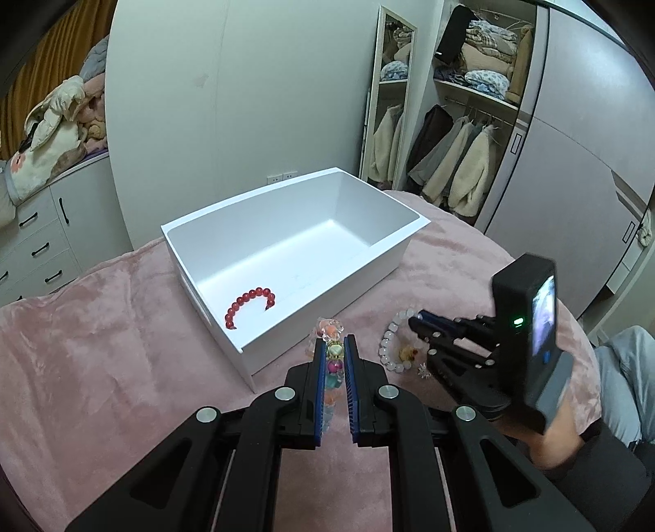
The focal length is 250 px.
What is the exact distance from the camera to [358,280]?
0.277 metres

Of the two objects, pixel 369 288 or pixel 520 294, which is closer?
pixel 520 294

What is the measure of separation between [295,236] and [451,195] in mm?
1556

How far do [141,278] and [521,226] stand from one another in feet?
5.676

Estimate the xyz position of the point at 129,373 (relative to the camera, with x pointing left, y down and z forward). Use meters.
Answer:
(0.216, 0.097, 0.195)

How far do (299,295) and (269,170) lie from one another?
1041 mm

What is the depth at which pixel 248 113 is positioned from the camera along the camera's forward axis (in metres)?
0.786

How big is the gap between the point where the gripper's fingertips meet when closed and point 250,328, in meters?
0.072

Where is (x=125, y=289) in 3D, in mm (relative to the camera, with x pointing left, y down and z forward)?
(296, 10, 278)

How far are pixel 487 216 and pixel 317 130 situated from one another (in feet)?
3.878

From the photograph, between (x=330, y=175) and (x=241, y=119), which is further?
(x=241, y=119)

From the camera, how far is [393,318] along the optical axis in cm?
31.3

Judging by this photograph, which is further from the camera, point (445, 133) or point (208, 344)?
point (445, 133)

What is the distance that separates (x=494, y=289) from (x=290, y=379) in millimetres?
123

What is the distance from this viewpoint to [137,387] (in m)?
0.188

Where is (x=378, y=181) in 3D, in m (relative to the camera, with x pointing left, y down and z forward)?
(-0.414, -0.851, 1.956)

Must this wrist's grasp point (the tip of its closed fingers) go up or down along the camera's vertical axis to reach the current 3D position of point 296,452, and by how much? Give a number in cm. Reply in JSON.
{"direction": "down", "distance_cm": 12.3}

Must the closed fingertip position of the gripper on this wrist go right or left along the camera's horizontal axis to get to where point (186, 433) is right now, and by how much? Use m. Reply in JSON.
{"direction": "left", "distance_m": 0.039}

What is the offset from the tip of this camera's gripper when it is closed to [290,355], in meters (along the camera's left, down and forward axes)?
(0.041, 0.044, 0.135)

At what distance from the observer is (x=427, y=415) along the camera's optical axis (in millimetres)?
63

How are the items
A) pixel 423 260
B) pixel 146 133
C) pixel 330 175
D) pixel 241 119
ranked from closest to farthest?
pixel 330 175, pixel 423 260, pixel 146 133, pixel 241 119

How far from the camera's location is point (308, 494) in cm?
16.4

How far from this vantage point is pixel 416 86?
4.036 ft

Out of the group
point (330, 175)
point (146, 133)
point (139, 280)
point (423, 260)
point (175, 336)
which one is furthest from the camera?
point (146, 133)

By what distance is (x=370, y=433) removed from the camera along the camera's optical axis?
0.200ft

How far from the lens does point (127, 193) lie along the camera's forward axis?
605mm

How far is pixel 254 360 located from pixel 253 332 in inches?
2.12
